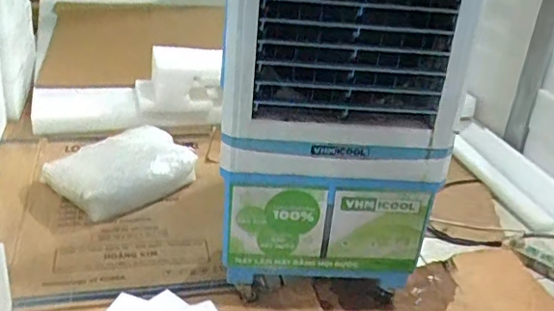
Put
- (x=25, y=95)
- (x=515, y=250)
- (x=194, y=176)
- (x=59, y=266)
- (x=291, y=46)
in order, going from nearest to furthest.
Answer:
(x=291, y=46)
(x=59, y=266)
(x=515, y=250)
(x=194, y=176)
(x=25, y=95)

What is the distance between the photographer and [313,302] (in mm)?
1357

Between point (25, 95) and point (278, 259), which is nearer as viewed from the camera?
point (278, 259)

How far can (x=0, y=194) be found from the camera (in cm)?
159.4

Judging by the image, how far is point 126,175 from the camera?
162.9 centimetres

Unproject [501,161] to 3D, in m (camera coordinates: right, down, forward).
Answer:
(0.772, 0.022, 2.011)

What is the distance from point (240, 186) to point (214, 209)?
487 mm

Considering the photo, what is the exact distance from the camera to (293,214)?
1230 millimetres

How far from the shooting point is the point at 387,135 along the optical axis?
114.7 centimetres

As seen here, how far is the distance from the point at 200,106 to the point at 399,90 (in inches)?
39.68

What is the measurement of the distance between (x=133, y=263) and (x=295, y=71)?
0.69 m

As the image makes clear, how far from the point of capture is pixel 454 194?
1831 millimetres

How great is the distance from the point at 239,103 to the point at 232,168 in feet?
0.44

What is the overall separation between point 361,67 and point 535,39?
1.05 m

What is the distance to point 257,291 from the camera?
1351 millimetres

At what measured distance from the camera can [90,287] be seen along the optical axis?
136.0 centimetres

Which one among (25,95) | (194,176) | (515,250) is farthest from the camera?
(25,95)

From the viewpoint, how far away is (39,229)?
1.51 metres

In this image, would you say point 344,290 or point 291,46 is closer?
point 291,46

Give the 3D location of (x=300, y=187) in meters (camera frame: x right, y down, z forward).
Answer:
(0.049, 0.066, 1.200)

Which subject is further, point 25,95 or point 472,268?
point 25,95

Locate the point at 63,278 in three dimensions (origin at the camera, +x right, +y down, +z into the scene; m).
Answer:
(-0.506, 0.291, 1.384)

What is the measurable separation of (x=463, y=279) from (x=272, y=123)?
2.367 ft
